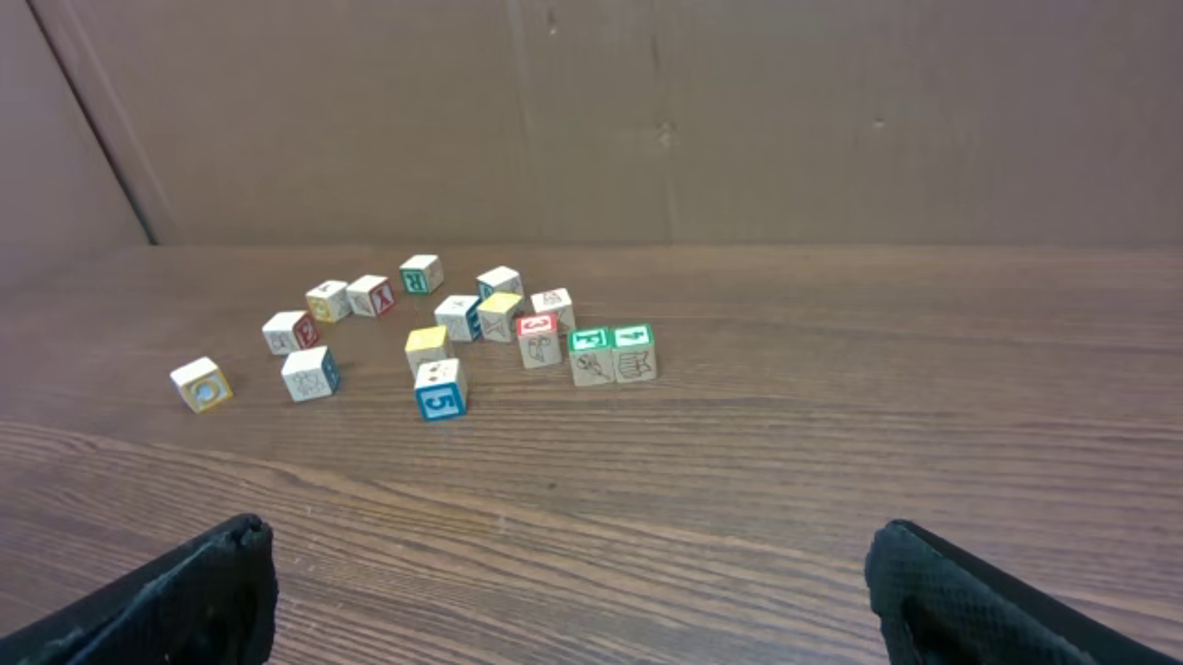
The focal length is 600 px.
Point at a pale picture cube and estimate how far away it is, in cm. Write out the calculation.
Pixel: (309, 372)
Opposite edges: (305, 350), (315, 398)
Apparent size = √((315 - 305)² + (398 - 350)²) = 49 px
Actual size ≈ 3.9 cm
Distance = focal length · actual size / apparent size = 600 · 3.9 / 49 = 47.8 cm
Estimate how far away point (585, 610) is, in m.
0.283
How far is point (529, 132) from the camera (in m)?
0.636
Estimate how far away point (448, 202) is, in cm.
71.7
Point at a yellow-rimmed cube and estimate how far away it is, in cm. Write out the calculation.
Pixel: (429, 344)
Opposite edges: (406, 354), (449, 342)
Apparent size = √((449 - 406)² + (354 - 342)²) = 45 px
Actual size ≈ 3.4 cm
Distance = focal length · actual size / apparent size = 600 · 3.4 / 45 = 45.3 cm
